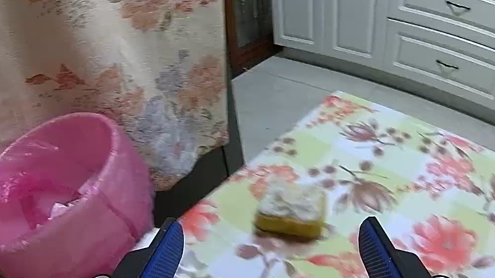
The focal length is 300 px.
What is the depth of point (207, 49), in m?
0.590
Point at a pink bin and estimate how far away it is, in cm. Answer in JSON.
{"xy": [59, 170], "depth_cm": 40.2}
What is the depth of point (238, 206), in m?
0.330
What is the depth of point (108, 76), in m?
0.402
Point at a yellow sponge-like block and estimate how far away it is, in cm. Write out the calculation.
Position in the image: (294, 209)
Endpoints: (259, 203), (325, 214)
Size in the image = √((325 − 259)² + (214 − 203)²) = 67 px
Physical size ≈ 6.4 cm
Depth = focal length × physical size ÷ size in the image = 300 × 6.4 ÷ 67 = 28.7 cm
